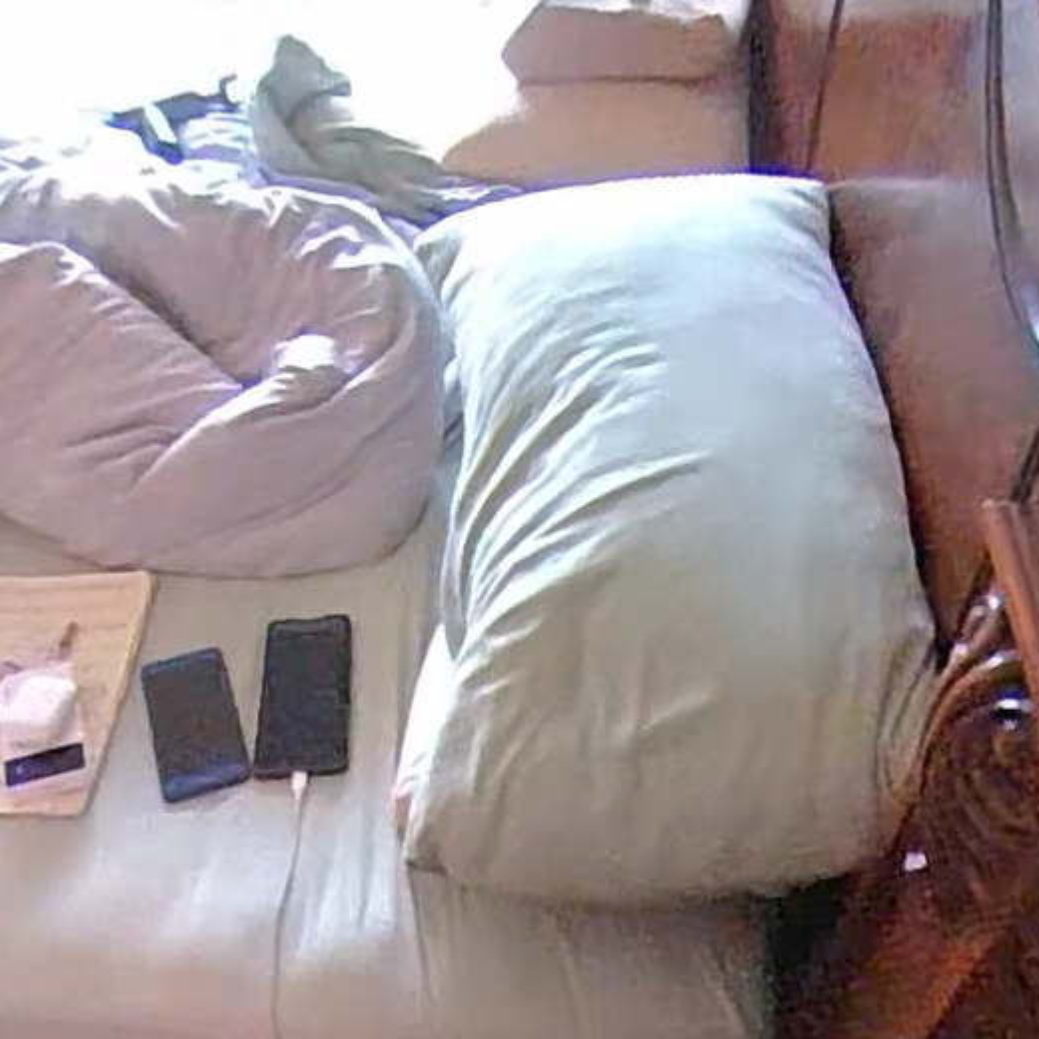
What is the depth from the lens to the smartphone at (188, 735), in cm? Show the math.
Opposite edges: (177, 655), (208, 794)
Physical span across the view ≈ 11.9 cm
Apparent span = √((208 − 177)² + (794 − 655)²) = 142 px
Focal length ≈ 1130 px
Distance from the camera = focal length × physical span ÷ apparent span = 1130 × 11.9 ÷ 142 = 94.7 cm
